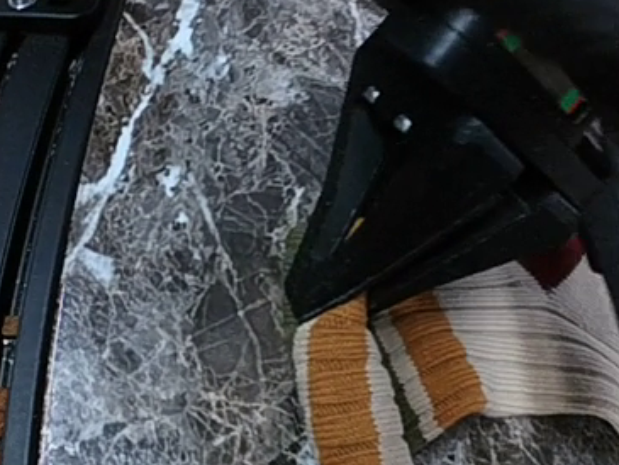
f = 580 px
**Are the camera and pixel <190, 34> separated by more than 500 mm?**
no

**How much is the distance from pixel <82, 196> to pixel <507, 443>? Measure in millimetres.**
Looks like 165 mm.

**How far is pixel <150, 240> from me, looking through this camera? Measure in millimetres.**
Depth: 186 mm.

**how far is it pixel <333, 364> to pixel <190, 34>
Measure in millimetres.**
Around 161 mm, point to point.

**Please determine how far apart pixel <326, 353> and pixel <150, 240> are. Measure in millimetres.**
My estimate is 72 mm.

